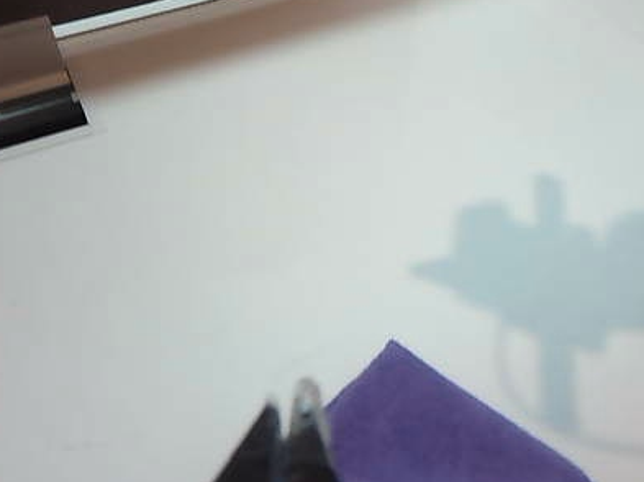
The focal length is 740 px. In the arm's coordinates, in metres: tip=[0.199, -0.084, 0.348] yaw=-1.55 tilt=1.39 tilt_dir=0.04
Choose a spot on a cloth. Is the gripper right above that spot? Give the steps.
Cloth: at (459, 463)
Where the gripper would land: below the image
Error right in the image: about 0.047 m
Error up in the image: about 0.155 m
Image right, in the arm's axes = (cos(yaw), sin(yaw)) = (cos(-1.55), sin(-1.55)) = (0.021, -1.000)
Image up, in the arm's axes = (-sin(yaw), cos(yaw)) = (1.000, 0.021)
Move = error right * image right + error up * image up = 0.047 * (0.021, -1.000) + 0.155 * (1.000, 0.021) = (0.156, -0.044) m
Target = tip + move = (0.199, -0.084) + (0.156, -0.044) = (0.355, -0.128) m
Length of the move = sqrt(0.156^2 + (-0.044)^2) = 0.162 m
Lined up (within 0.02 m)? 0.162 >= 0.02, so no
